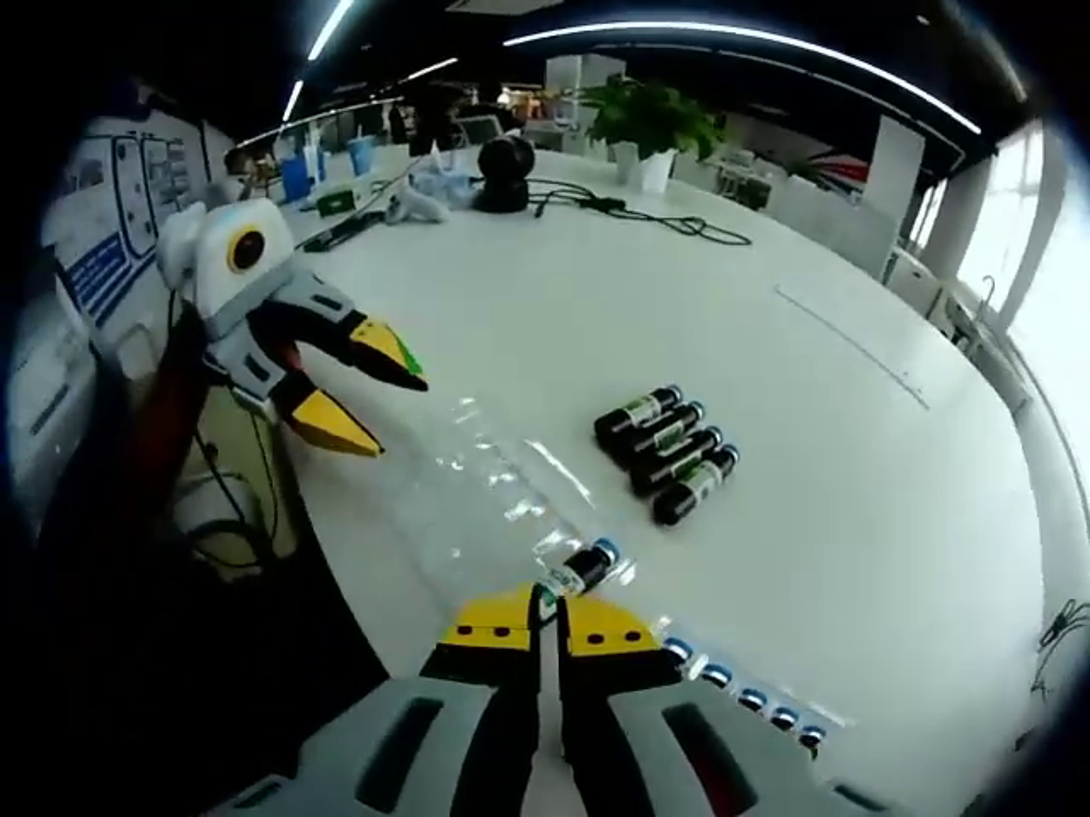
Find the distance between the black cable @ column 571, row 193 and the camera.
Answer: About 652 mm
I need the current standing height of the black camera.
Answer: About 126 mm
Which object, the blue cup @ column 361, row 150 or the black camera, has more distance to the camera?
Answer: The blue cup
